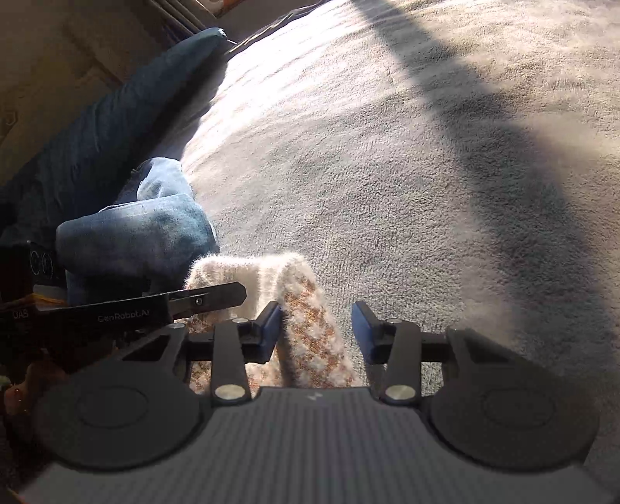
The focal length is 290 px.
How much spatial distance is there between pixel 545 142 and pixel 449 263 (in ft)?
0.438

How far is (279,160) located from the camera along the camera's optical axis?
325mm

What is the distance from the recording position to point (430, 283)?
172 millimetres

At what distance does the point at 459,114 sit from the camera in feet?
0.720

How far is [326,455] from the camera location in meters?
0.042

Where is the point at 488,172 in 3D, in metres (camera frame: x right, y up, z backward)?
(0.131, 0.055, -0.182)

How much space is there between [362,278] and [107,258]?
22.2 centimetres

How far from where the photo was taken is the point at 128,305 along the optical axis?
0.527 feet

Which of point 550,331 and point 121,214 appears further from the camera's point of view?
point 121,214

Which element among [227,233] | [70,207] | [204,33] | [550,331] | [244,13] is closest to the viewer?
[550,331]

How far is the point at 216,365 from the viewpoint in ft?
0.229

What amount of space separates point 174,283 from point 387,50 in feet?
1.311

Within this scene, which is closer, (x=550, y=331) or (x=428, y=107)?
(x=550, y=331)

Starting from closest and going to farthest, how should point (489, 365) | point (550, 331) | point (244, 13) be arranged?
point (489, 365) < point (550, 331) < point (244, 13)

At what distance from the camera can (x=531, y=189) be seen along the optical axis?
157 millimetres

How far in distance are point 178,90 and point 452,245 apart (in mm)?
898

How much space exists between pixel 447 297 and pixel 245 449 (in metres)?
0.152

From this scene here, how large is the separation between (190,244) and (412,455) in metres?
0.269

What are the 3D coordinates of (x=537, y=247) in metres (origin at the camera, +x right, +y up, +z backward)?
(0.141, -0.001, -0.141)

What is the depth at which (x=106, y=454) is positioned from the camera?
1.28 inches

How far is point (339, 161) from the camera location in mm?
271

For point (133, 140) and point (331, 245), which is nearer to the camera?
point (331, 245)

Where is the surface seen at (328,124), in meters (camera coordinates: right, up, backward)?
(0.020, 0.138, -0.310)
